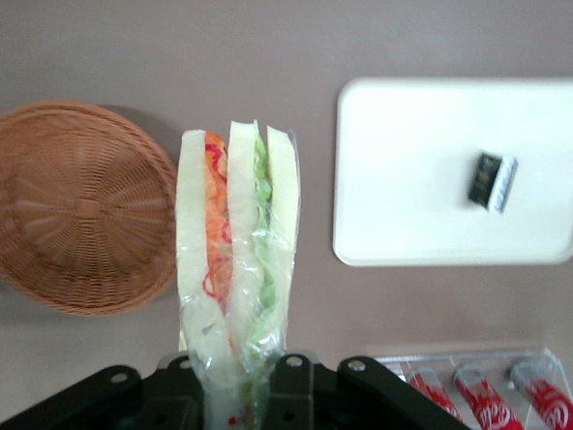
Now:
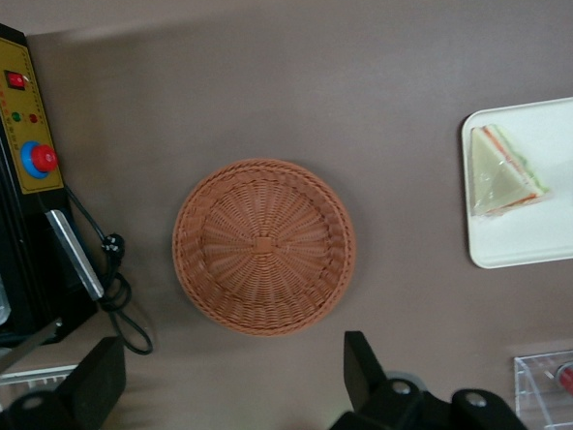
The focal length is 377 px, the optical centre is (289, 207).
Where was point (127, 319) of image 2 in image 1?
out of view
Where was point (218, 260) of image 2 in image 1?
[33, 220]
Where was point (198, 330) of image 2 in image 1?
[12, 298]
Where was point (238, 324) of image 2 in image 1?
[50, 299]
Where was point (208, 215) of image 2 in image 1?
[18, 164]
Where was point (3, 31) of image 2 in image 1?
out of view
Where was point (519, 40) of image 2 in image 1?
out of view
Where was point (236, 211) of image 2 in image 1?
[55, 163]
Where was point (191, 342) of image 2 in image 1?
[3, 311]
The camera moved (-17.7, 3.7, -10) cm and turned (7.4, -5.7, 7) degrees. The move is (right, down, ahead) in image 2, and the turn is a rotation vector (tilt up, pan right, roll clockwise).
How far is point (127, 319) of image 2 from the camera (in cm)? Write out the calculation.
Same point in image 1: out of view, so can't triangulate
Depth ≈ 67.6 cm
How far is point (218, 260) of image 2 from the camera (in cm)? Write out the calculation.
Same point in image 1: (33, 220)
Lens distortion: small
Without the rotation = (33, 220) rotated by (-7.4, 5.7, -7) degrees = (87, 295)
Parallax in x = 87 - 218 = -131 px
Pixels from centre = 87 - 289 = -202 px
Depth = (focal length · move right - pixels from centre · move ahead) / parallax = (377 · (-17.7) - (-202) · (-10)) / (-131) = (-6672.9 - 2020) / (-131) = -8692.9 / (-131) = 66.4 cm
